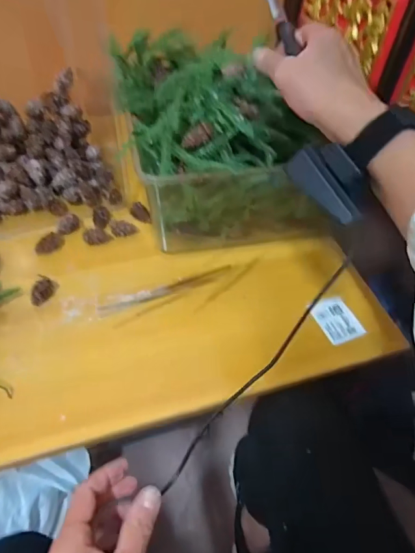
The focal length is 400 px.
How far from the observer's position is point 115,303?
48.7cm

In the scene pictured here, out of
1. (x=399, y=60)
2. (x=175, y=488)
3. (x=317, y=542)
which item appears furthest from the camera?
(x=175, y=488)

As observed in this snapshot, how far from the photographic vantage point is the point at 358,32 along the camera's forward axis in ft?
1.717

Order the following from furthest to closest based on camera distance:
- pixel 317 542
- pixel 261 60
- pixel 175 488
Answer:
pixel 175 488 > pixel 317 542 > pixel 261 60

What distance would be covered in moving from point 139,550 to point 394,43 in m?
0.559

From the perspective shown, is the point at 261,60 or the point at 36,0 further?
the point at 36,0

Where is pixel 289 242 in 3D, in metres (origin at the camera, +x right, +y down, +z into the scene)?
(0.113, -0.046, 0.555)

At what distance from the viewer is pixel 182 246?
558 mm

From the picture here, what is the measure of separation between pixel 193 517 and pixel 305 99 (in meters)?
0.779

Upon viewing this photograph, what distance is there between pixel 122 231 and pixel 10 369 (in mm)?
226

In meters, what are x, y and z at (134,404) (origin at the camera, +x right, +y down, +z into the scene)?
(-0.076, 0.133, 0.421)

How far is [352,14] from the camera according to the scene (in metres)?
0.528

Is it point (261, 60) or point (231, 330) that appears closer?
point (261, 60)

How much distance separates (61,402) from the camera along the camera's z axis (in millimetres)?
410

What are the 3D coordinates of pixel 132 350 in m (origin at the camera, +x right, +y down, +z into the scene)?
(-0.085, 0.084, 0.454)

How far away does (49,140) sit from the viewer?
0.593 meters

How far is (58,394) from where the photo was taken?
16.28 inches

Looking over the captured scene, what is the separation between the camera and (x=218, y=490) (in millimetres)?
813

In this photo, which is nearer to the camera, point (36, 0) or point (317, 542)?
point (317, 542)

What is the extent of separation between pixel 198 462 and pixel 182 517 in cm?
10.3

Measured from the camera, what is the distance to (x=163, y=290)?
50.4 centimetres

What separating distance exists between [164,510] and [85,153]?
674 mm

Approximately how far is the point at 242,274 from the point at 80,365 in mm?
227
